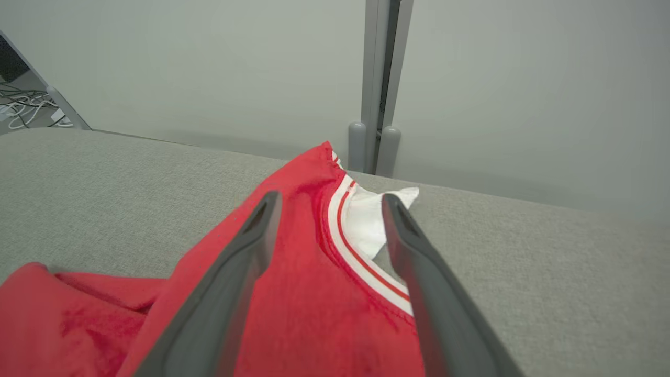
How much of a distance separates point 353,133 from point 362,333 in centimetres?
42.0

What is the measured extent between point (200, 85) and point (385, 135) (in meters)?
0.424

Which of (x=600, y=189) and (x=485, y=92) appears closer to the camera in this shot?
(x=485, y=92)

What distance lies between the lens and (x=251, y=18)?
42.5cm

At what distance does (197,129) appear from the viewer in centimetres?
68.7

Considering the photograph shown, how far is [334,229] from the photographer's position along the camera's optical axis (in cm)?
19.7

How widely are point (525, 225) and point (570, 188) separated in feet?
1.272

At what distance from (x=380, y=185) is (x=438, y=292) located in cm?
22.4

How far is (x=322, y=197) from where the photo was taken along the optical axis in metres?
0.216

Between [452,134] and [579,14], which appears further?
[452,134]

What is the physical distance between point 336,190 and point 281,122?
0.410 meters

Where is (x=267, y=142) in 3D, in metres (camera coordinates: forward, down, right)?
(0.646, -0.109, -0.168)

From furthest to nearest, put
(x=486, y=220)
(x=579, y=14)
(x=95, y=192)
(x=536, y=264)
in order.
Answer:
(x=579, y=14), (x=95, y=192), (x=486, y=220), (x=536, y=264)

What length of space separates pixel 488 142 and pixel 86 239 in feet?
1.928

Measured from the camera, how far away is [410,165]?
0.571 m

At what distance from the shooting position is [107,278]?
0.633 feet

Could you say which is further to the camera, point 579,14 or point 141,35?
point 141,35

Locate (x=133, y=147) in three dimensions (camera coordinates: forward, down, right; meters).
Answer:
(0.340, -0.051, -0.272)

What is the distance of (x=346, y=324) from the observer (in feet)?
0.543

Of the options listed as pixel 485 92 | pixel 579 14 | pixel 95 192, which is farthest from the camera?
pixel 485 92

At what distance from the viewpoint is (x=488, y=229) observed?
231mm

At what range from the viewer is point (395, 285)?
176 millimetres

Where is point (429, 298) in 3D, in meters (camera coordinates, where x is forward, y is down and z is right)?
(0.066, 0.029, 0.025)
